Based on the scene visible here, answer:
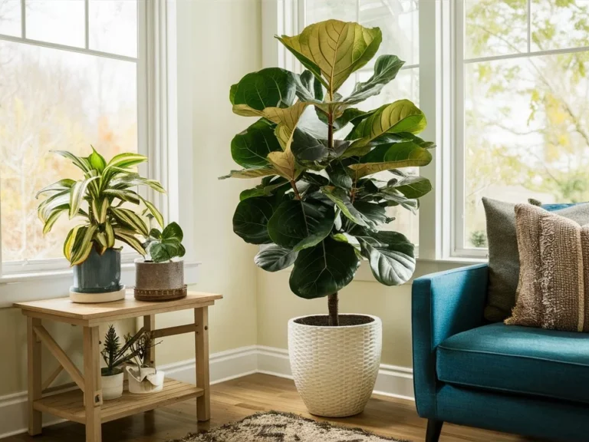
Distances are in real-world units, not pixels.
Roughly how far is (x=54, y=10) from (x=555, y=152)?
2.36m

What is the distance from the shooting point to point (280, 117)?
106 inches

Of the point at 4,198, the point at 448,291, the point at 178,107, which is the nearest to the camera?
the point at 448,291

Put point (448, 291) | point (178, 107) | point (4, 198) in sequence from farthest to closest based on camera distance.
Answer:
point (178, 107) > point (4, 198) > point (448, 291)

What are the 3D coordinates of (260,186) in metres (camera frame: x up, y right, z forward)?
(0.16, -0.15, 3.10)

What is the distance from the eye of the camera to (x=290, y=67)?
12.5 ft

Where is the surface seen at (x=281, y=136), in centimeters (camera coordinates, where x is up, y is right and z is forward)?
(34, -5, 278)

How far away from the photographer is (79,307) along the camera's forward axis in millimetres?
2689

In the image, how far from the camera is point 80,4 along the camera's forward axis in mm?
3210

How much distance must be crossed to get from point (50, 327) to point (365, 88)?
5.53 feet

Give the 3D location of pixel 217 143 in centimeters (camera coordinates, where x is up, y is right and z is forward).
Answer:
(43, -42, 373)

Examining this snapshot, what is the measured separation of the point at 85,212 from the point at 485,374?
5.61ft

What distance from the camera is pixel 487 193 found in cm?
326

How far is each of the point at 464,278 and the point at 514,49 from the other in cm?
123

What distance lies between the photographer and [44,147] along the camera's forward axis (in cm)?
308

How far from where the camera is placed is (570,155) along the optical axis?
3.01 meters

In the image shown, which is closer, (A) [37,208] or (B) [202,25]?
(A) [37,208]

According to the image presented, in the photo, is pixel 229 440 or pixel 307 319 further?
pixel 307 319

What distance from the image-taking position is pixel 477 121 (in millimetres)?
3293

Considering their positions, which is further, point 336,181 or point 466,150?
point 466,150

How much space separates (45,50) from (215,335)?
65.4 inches

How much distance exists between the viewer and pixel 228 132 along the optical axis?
3789mm

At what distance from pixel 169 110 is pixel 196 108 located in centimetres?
16
